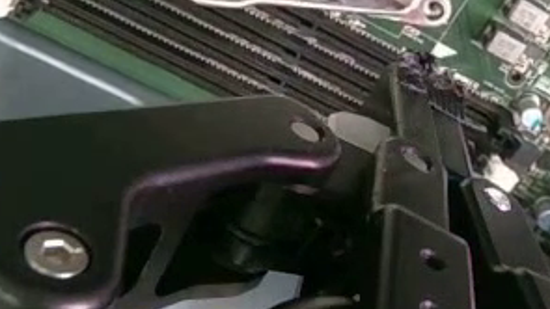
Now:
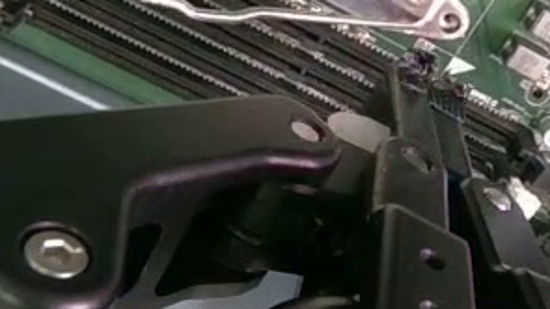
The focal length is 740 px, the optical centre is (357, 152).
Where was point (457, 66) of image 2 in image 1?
[441, 51]
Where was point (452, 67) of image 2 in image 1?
[436, 52]
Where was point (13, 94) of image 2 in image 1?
[31, 78]
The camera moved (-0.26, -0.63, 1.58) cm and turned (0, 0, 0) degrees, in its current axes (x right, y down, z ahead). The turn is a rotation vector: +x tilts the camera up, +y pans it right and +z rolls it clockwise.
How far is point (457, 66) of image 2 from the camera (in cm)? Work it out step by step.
Match in image 1: (441, 51)
Lens distortion: small
Without the rotation = (441, 51) rotated by (0, 0, 0) degrees = (441, 51)
Parallax in x = 441 − 457 = -16 px
Pixels from centre = 441 − 357 = 84 px
Depth = (focal length × move right − pixels from centre × move ahead) ÷ parallax = (740 × (-0.26) − 84 × 1.58) ÷ (-16) = (-192.4 − 132.72) ÷ (-16) = -325.12 ÷ (-16) = 20.3 cm
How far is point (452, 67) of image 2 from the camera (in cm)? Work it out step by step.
Match in image 1: (436, 52)
Lens distortion: small
Without the rotation = (436, 52) rotated by (0, 0, 0) degrees = (436, 52)
Parallax in x = 436 − 452 = -16 px
Pixels from centre = 436 − 357 = 79 px
Depth = (focal length × move right − pixels from centre × move ahead) ÷ parallax = (740 × (-0.26) − 79 × 1.58) ÷ (-16) = (-192.4 − 124.82) ÷ (-16) = -317.22 ÷ (-16) = 19.8 cm
